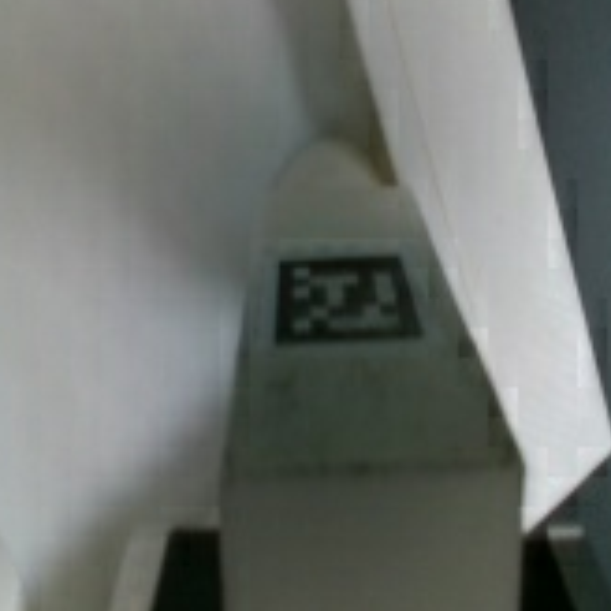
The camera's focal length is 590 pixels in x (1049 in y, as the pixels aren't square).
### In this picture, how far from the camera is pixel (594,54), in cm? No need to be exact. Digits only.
15

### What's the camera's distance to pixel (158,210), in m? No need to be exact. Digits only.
0.15

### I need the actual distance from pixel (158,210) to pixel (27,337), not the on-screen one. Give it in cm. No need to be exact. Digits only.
4

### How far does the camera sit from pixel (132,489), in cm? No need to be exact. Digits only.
17

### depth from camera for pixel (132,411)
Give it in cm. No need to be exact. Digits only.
16

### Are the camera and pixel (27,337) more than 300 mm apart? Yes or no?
no

